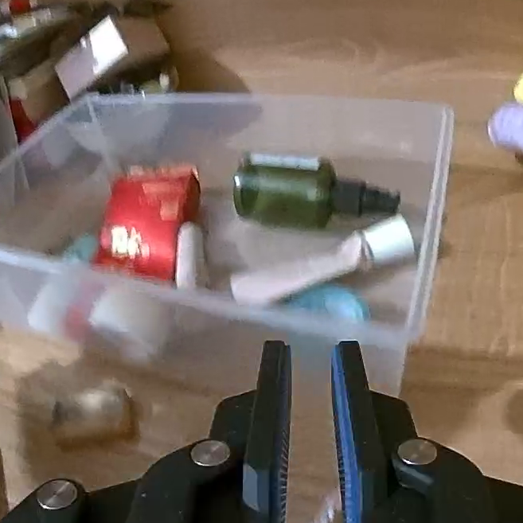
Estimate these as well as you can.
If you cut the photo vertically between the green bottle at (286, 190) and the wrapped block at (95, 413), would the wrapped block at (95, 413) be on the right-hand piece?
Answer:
no
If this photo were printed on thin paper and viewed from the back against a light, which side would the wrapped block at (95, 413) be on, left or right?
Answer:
right
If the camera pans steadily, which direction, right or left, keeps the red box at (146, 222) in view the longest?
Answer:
left
